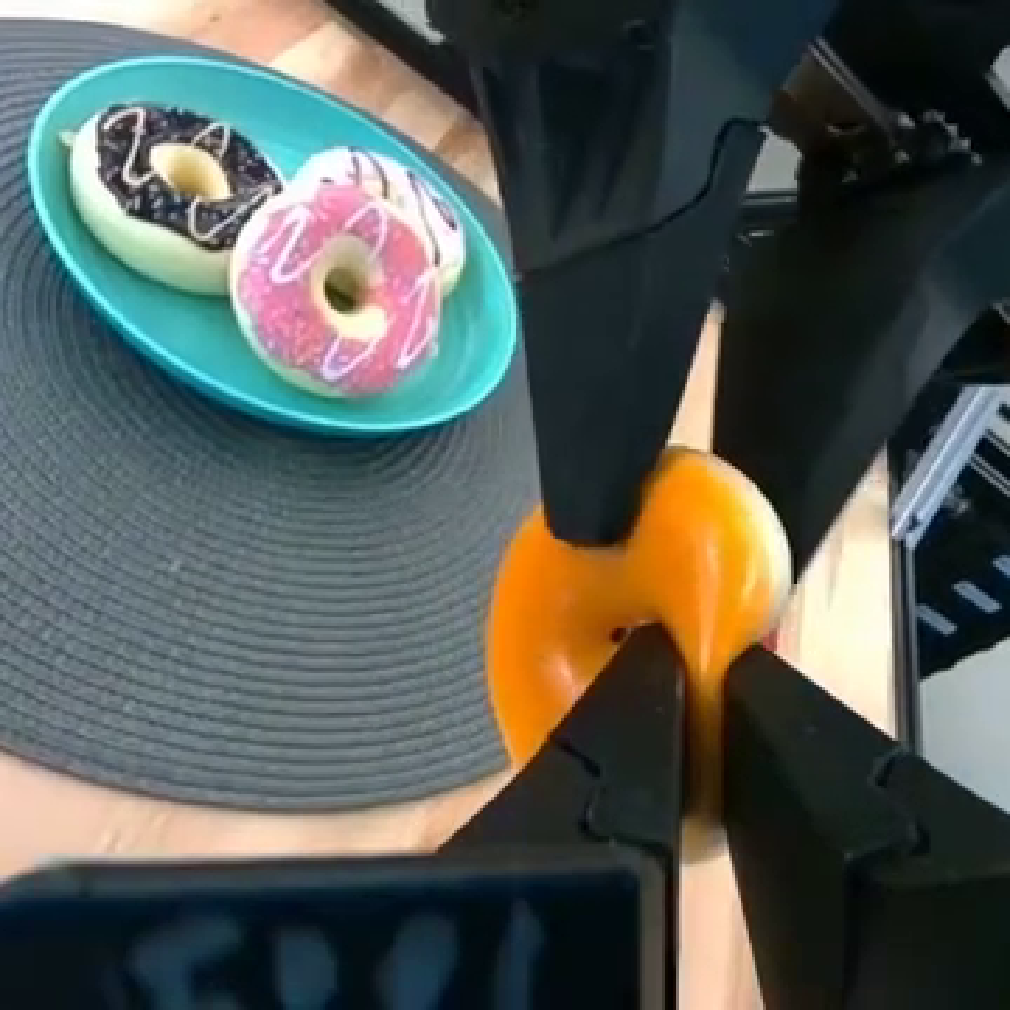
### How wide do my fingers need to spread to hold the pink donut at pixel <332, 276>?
3.3 inches

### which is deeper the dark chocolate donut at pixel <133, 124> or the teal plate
The teal plate

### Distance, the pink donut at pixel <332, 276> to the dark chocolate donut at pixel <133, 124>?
3.7 inches

